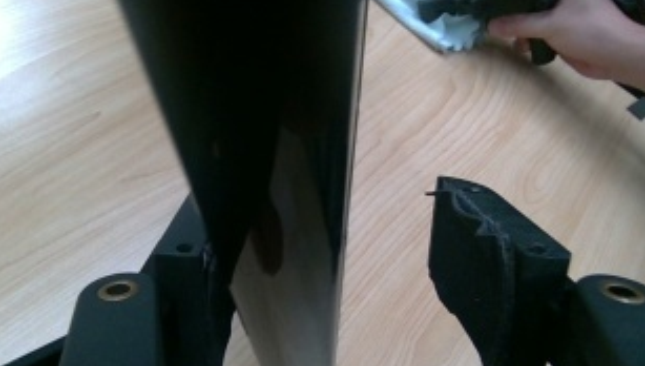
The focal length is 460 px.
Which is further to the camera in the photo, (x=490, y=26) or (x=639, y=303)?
(x=490, y=26)

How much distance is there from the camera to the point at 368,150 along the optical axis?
38.7cm

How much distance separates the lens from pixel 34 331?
0.760 ft

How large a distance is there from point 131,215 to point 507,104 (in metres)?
0.385

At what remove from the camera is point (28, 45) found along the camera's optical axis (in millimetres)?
337

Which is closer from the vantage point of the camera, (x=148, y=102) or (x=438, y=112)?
(x=148, y=102)

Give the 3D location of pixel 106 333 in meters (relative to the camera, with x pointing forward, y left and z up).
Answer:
(0.059, 0.030, -0.021)

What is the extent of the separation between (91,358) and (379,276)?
27.8 centimetres

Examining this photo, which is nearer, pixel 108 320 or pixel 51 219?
pixel 108 320

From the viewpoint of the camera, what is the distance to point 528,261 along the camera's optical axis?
0.076m

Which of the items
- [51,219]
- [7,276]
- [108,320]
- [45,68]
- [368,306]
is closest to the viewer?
[108,320]

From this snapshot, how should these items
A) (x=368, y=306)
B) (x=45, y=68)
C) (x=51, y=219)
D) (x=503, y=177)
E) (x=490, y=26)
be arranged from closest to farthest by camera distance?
(x=51, y=219) → (x=368, y=306) → (x=45, y=68) → (x=503, y=177) → (x=490, y=26)

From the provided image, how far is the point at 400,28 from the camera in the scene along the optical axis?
0.504m

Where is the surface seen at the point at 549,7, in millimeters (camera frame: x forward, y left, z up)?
(456, -215, 167)

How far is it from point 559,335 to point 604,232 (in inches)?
15.94

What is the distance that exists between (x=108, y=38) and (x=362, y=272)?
0.276 meters

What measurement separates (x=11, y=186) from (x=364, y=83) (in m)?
0.301

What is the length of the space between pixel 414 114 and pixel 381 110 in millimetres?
34

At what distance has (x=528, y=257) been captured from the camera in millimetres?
76

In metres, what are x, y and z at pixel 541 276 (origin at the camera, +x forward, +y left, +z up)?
(0.077, -0.036, -0.015)

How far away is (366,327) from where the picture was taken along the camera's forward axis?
0.297 meters

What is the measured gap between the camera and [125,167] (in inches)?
12.01

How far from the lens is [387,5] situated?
1.663 ft
